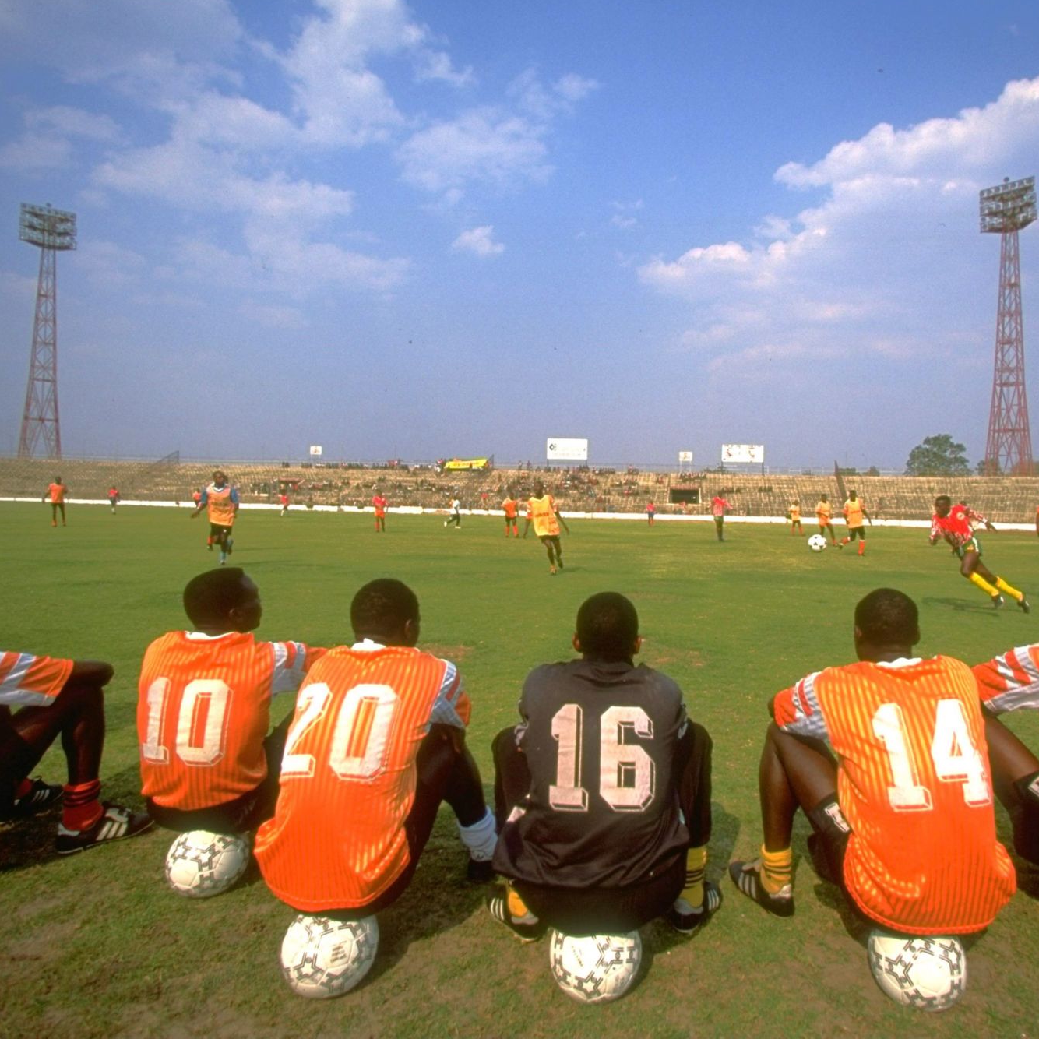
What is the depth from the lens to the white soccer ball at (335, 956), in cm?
257.4
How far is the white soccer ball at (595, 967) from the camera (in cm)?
253.3
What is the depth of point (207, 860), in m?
3.178
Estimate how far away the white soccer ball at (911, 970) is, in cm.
253.1
